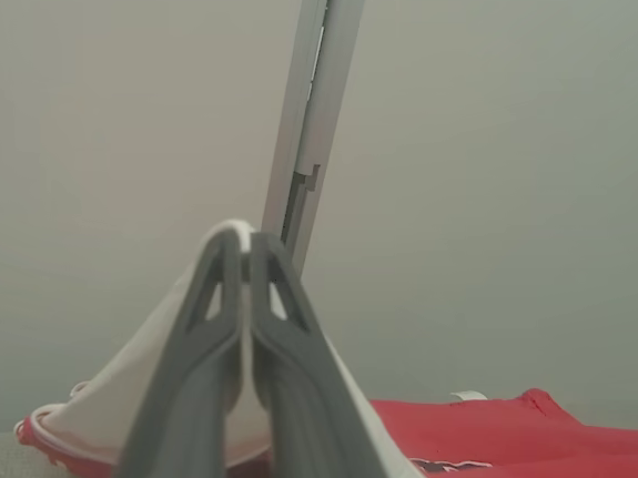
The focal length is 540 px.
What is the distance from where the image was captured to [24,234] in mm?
536

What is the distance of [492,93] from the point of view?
2.335ft

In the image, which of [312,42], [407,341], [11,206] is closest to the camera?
[11,206]

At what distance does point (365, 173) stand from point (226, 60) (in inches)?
8.88

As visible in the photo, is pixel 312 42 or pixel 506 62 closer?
pixel 312 42

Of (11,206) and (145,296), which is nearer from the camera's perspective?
(11,206)

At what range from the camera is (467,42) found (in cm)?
67.0

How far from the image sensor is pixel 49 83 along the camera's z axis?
497 millimetres

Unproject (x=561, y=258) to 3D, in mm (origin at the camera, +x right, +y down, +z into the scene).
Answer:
(365, 29, 871)

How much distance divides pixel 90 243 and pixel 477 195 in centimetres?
50.5

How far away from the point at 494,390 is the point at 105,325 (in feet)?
2.071

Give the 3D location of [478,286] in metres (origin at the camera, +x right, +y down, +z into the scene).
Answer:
(0.230, 0.069, 0.829)

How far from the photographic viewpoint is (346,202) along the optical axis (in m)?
0.693

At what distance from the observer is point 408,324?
31.71 inches

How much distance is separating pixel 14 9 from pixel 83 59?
7.4cm

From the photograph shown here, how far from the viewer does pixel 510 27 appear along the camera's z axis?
685mm

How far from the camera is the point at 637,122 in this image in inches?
32.53

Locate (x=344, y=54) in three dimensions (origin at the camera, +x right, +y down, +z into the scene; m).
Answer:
(0.029, -0.209, 0.618)

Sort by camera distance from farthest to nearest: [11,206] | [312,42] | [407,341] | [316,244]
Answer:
[407,341]
[316,244]
[312,42]
[11,206]

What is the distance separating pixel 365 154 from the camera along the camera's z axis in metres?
0.677

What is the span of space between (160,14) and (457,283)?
0.542 meters

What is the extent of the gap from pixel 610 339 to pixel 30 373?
0.912 m

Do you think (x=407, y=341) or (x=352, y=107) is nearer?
(x=352, y=107)
